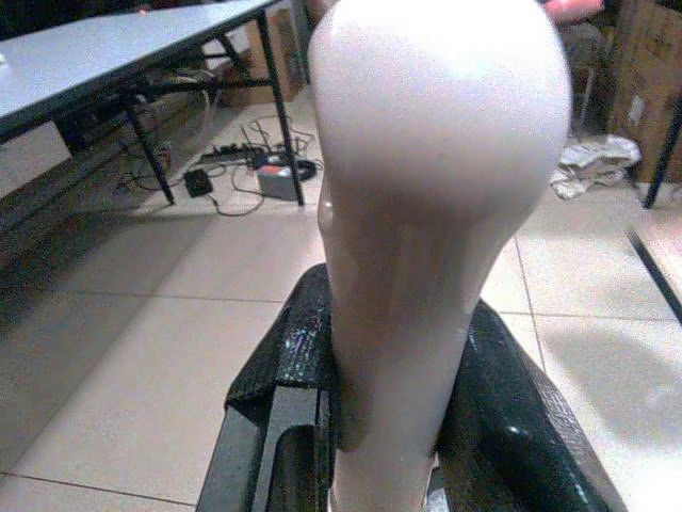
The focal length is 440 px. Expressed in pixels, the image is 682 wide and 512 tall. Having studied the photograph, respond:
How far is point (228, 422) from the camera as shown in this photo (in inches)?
2.53

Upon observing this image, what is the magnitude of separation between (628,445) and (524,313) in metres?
0.331

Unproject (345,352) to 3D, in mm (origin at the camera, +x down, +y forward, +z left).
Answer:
(14, 62, 0)

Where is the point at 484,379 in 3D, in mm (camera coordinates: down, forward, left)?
(18, 62, -20)

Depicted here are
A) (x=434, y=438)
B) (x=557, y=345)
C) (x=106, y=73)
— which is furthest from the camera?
(x=557, y=345)

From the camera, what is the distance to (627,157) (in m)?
1.378

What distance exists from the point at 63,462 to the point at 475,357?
3.405 ft

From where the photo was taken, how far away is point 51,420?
91.6 centimetres

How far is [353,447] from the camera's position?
0.248 feet

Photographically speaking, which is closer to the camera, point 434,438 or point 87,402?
point 434,438

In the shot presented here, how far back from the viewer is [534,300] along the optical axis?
1048 mm

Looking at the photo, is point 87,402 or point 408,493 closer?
point 408,493

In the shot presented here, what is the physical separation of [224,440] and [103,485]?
93.9 cm

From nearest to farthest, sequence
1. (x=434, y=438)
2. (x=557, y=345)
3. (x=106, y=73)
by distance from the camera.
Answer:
(x=434, y=438)
(x=106, y=73)
(x=557, y=345)

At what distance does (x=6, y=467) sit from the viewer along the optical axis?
850 millimetres

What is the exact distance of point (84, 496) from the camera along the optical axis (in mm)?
788

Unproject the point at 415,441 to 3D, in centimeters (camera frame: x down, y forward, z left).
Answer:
(3.0, 7.0, -1.1)

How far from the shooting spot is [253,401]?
0.205 ft

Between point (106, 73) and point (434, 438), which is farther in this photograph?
point (106, 73)

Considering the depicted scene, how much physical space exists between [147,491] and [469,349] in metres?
0.904

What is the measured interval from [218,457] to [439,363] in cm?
3.5

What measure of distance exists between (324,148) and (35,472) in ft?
3.501

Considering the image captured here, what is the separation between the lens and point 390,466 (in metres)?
0.075
